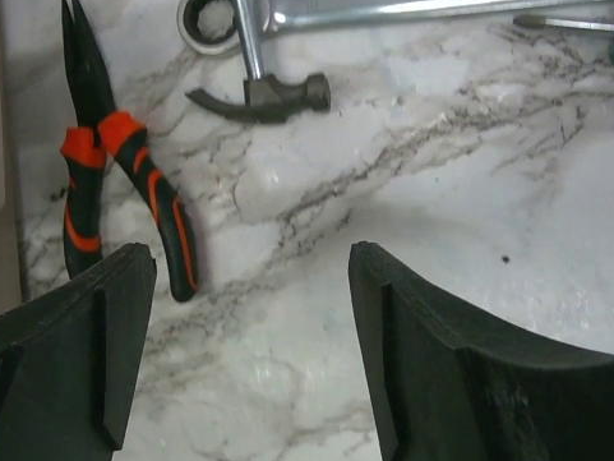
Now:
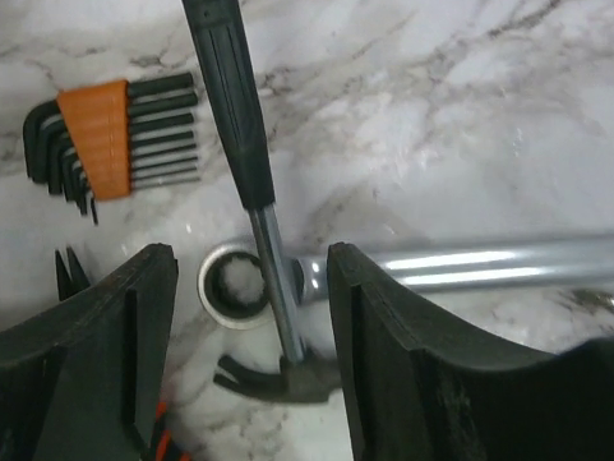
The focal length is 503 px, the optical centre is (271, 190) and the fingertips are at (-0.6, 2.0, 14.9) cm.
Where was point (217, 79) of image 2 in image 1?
out of view
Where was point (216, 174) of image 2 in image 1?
out of view
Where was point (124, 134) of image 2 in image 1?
out of view
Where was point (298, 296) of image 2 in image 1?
[260, 24]
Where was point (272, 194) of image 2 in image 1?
out of view
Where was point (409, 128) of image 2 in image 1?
out of view
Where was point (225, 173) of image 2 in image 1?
out of view
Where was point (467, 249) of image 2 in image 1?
out of view
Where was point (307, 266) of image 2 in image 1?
out of view
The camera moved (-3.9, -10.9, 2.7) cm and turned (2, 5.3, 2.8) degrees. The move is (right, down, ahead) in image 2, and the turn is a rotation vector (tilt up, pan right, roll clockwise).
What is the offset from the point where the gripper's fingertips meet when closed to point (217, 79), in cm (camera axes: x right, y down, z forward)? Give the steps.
Match in image 1: out of view, so can't triangulate
Depth by eye ≈ 16.5 cm
Right of the camera = (x − centre x) × depth / focal length = (217 − 271) × 16.5 / 503 = -1.8 cm
Down from the camera = (y − centre y) × depth / focal length = (79 − 190) × 16.5 / 503 = -3.6 cm
From the fingertips = (right, down, depth) − fingertips = (-1.8, -3.6, 16.5) − (-0.6, 2.0, 14.9) = (-1.2, -5.6, 1.6) cm
Between the fingers? no
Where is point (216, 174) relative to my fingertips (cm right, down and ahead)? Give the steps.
Match in image 1: out of view, so can't triangulate
Depth by eye ≈ 21.5 cm
Right of the camera = (x − centre x) × depth / focal length = (216 − 271) × 21.5 / 503 = -2.4 cm
Down from the camera = (y − centre y) × depth / focal length = (174 − 190) × 21.5 / 503 = -0.7 cm
From the fingertips = (right, down, depth) − fingertips = (-2.4, -0.7, 21.5) − (-0.6, 2.0, 14.9) = (-1.8, -2.7, 6.6) cm
Between the fingers? no
